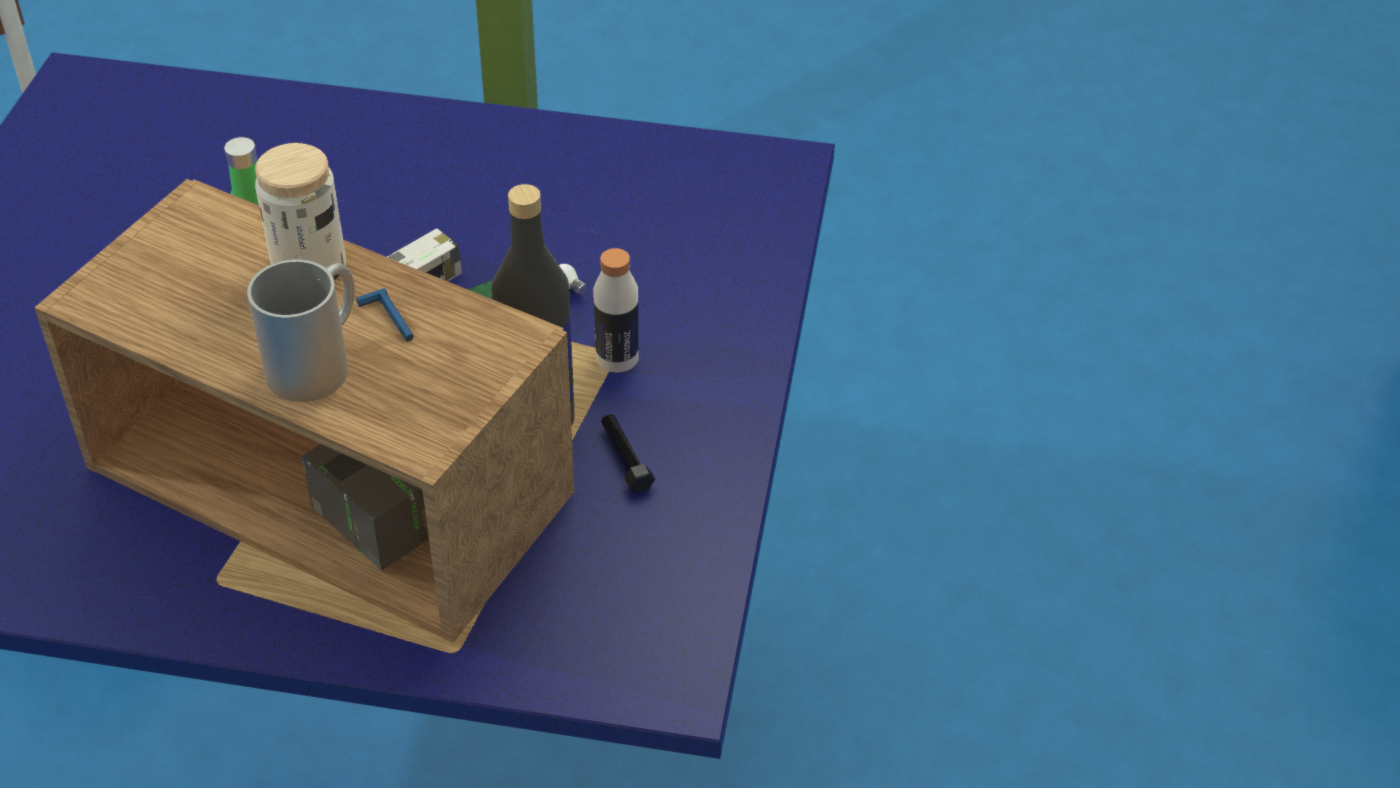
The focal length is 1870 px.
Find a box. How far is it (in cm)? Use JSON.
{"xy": [366, 505], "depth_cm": 176.1}
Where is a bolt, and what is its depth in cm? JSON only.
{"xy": [635, 470], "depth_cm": 188.3}
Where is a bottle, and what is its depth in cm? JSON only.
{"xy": [616, 313], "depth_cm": 195.3}
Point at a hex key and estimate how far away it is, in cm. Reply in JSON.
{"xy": [389, 309], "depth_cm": 174.1}
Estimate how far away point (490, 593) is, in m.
1.796
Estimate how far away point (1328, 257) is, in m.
3.574
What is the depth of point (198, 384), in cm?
168.8
